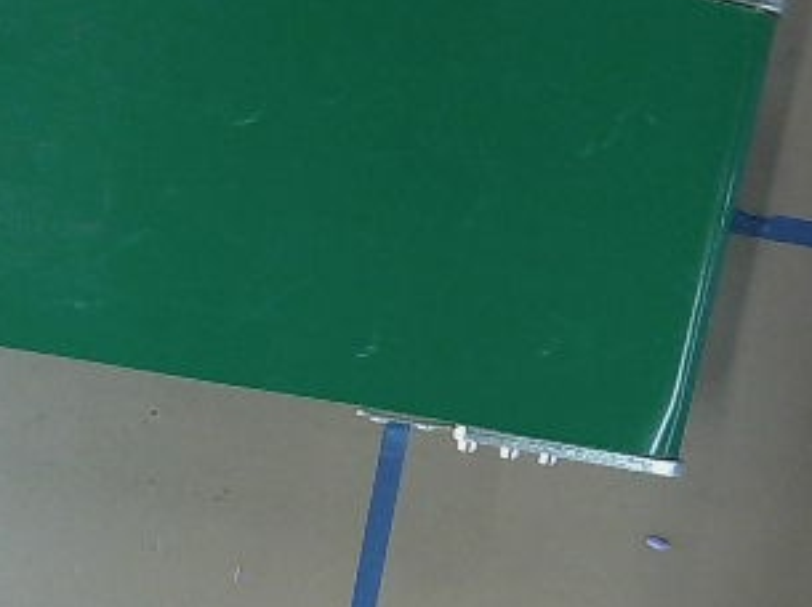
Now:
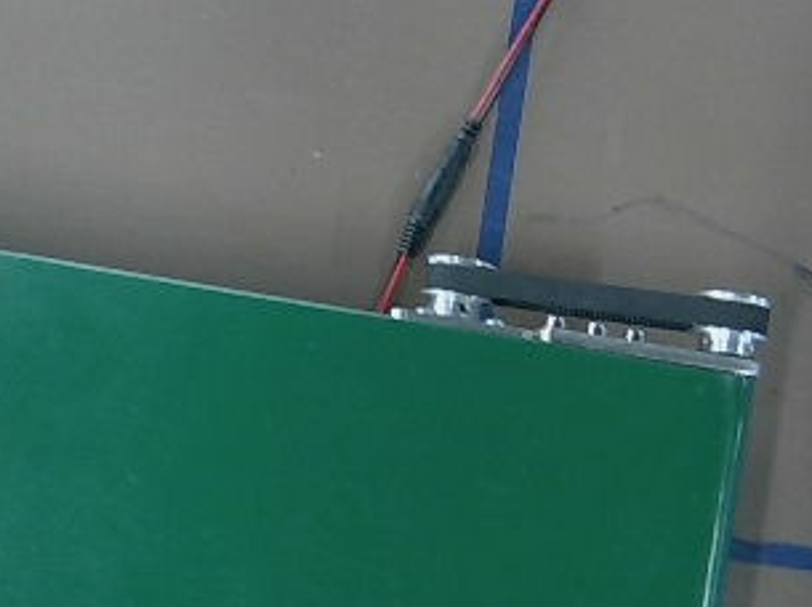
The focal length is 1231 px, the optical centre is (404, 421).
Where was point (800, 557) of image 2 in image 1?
[803, 233]
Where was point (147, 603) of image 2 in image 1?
[117, 230]
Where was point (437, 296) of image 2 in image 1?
out of view
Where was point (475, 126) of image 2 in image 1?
out of view
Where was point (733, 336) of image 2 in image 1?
out of view
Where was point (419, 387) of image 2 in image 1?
[414, 4]
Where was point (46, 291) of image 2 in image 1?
out of view
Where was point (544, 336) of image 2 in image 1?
out of view
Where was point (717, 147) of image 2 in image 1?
out of view
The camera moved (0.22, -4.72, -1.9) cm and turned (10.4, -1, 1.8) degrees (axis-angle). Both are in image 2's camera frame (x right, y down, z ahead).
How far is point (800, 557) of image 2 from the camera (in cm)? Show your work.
Same point in image 1: (803, 233)
Lens distortion: small
Without the rotation = (803, 233) rotated by (-10.4, 1, -1.8) degrees = (819, 445)
Disparity in y = 445 - 557 = -112 px
Pixels from centre = 445 - 421 = 24 px
Depth = (focal length × move down - pixels from centre × move ahead) / disparity = (1231 × (-4.72) - 24 × (-1.9)) / (-112) = (-5810.32 - (-45.6)) / (-112) = -5764.72 / (-112) = 51.5 cm
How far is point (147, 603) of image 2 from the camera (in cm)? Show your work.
Same point in image 1: (117, 230)
Lens distortion: small
Without the rotation = (117, 230) rotated by (-10.4, 1, -1.8) degrees = (140, 464)
Disparity in y = 464 - 603 = -139 px
Pixels from centre = 464 - 421 = 43 px
Depth = (focal length × move down - pixels from centre × move ahead) / disparity = (1231 × (-4.72) - 43 × (-1.9)) / (-139) = (-5810.32 - (-81.7)) / (-139) = -5728.62 / (-139) = 41.2 cm
